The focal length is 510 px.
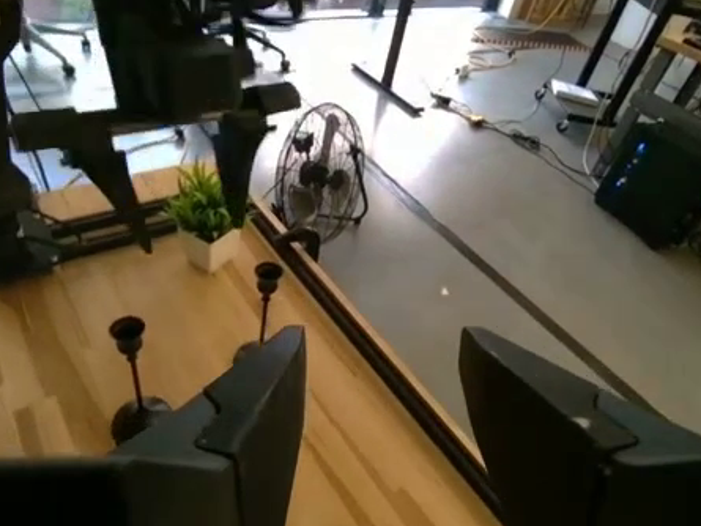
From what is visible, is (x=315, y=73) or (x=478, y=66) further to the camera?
(x=478, y=66)

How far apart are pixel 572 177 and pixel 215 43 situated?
322.0cm

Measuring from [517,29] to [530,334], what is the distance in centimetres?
413.1

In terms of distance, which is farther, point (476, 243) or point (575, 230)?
point (575, 230)

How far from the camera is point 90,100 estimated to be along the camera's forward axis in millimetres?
2759

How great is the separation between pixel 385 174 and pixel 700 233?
173.3 cm

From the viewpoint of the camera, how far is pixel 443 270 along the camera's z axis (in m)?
2.268

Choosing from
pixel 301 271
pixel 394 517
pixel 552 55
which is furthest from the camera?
pixel 552 55

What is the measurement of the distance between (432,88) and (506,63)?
1.093 meters

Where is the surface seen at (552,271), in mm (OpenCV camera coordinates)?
(950, 40, 2411)

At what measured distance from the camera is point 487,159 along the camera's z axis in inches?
121.94

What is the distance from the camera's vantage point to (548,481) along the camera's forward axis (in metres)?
0.071

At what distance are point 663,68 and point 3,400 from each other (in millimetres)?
3288

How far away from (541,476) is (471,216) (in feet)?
8.626

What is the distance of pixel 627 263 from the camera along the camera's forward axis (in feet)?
8.446

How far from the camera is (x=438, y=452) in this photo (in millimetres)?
632

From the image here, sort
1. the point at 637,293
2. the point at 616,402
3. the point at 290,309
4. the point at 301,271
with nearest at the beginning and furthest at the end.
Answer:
the point at 616,402
the point at 290,309
the point at 301,271
the point at 637,293

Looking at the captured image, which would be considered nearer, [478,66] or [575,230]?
[575,230]

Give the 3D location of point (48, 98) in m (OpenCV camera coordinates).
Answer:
(-1.637, -0.891, 2.697)

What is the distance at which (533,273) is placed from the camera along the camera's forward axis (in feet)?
7.789

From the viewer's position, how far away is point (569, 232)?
8.825ft

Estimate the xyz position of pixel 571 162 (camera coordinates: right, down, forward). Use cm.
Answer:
(140.2, -63.8, 323.7)

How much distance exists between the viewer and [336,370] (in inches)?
27.43
